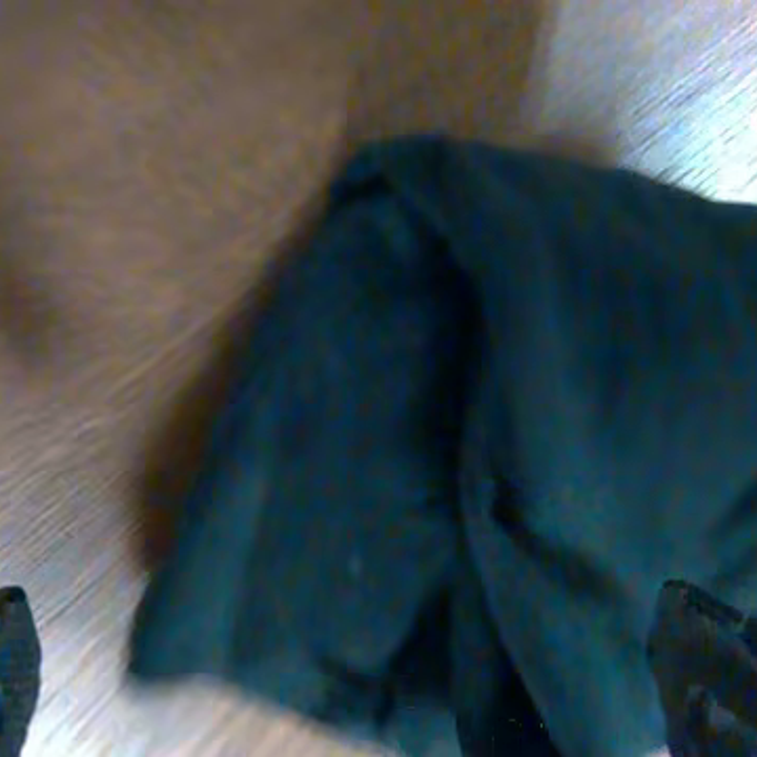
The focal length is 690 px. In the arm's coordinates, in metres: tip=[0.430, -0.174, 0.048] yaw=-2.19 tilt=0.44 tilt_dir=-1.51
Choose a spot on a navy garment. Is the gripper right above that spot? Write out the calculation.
Navy garment: pixel (606, 385)
Going straight down, the gripper lands at: (260, 497)
Error right in the picture ~ 0.070 m
Error up in the picture ~ 0.024 m
Picture right, in the arm's axes = (cos(yaw), sin(yaw)) = (cos(-2.19), sin(-2.19)) = (-0.580, -0.814)
Picture up, in the arm's axes = (-sin(yaw), cos(yaw)) = (0.814, -0.580)
Move = error right * picture right + error up * picture up = 0.070 * (-0.580, -0.814) + 0.024 * (0.814, -0.580) = (-0.021, -0.071) m
Target = tip + move = (0.430, -0.174) + (-0.021, -0.071) = (0.409, -0.245) m
Length of the move = sqrt((-0.021)**2 + (-0.071)**2) = 0.074 m
Lined up (within 0.02 m)? 0.074 >= 0.02, so no
